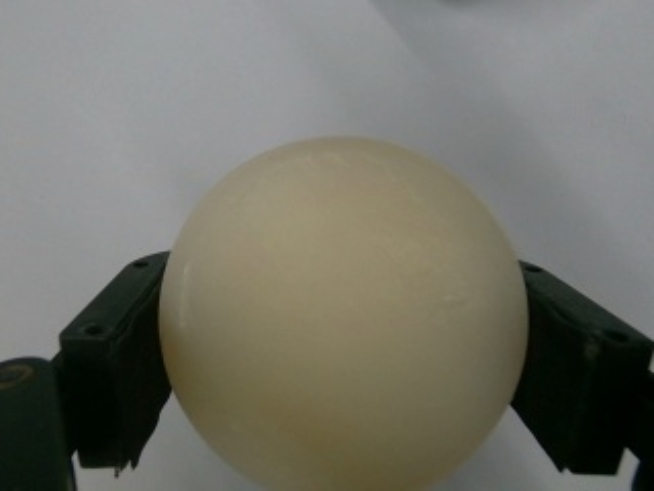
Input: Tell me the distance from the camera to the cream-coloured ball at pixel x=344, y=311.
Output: 70 mm
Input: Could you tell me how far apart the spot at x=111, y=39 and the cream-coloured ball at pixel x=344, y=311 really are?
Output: 135 mm
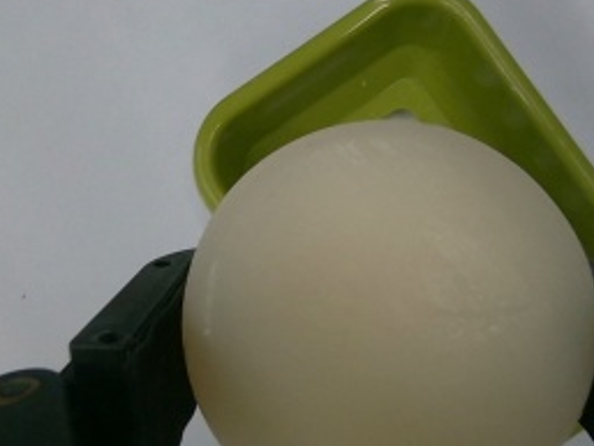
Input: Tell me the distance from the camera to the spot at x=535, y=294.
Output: 70 mm
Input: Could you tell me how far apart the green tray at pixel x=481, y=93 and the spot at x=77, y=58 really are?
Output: 143 mm
